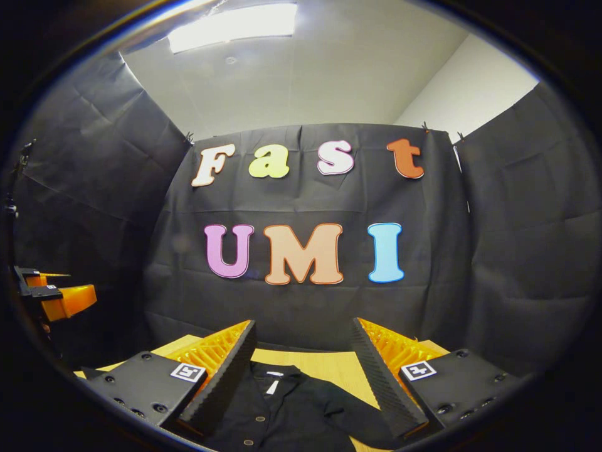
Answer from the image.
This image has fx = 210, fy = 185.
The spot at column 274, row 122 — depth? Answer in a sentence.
The depth of the spot at column 274, row 122 is 239.6 centimeters.
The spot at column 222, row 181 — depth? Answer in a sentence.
The depth of the spot at column 222, row 181 is 108.1 centimeters.
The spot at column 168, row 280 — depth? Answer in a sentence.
The depth of the spot at column 168, row 280 is 92.8 centimeters.
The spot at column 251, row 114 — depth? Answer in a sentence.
The depth of the spot at column 251, row 114 is 221.3 centimeters.
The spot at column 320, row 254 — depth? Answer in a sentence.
The depth of the spot at column 320, row 254 is 88.2 centimeters.
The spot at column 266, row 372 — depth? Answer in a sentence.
The depth of the spot at column 266, row 372 is 50.6 centimeters.
